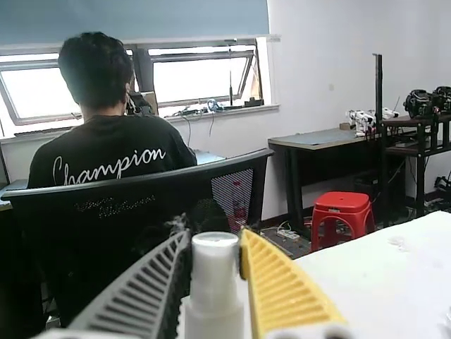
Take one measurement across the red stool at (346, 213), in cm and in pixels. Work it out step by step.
Physical size: about 33.7 cm
Edge pixels: (311, 224), (371, 206)
Size in pixels = sqrt((371 - 311)^2 + (224 - 206)^2) = 63 px
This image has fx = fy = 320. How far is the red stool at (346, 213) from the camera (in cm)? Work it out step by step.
Distance = focal length * physical size / size in pixels = 320 * 33.7 / 63 = 171.2 cm
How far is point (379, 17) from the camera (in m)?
2.44
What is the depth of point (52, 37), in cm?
172.4
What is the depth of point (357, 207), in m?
1.72
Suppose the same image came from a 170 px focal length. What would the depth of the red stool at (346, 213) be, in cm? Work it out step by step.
Distance = focal length * physical size / size in pixels = 170 * 33.7 / 63 = 90.9 cm
